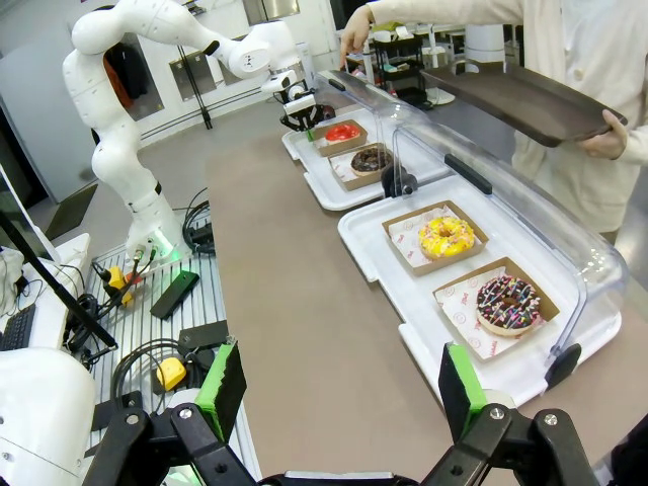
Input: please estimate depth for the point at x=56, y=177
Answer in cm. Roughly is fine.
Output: 351 cm
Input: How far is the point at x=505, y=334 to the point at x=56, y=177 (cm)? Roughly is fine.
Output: 472 cm
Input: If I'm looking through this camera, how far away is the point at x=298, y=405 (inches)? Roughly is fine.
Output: 18 in
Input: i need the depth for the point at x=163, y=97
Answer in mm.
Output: 3654 mm
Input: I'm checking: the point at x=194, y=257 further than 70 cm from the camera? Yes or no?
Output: yes
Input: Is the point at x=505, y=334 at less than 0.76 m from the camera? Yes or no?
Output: yes
